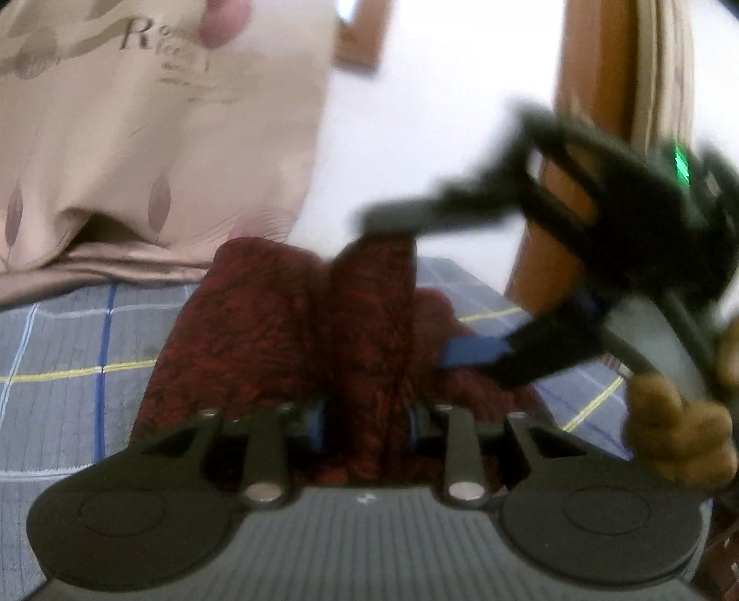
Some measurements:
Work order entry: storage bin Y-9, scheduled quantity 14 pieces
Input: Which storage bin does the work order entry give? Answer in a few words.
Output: bin Y-9
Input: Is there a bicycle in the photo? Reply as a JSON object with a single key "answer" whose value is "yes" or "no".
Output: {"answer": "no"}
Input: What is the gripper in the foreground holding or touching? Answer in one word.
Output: cloth
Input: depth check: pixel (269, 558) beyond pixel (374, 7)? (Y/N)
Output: N
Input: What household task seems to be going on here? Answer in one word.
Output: folding
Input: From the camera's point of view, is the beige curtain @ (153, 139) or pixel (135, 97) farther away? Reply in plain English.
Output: The beige curtain @ (153, 139), I'd say.
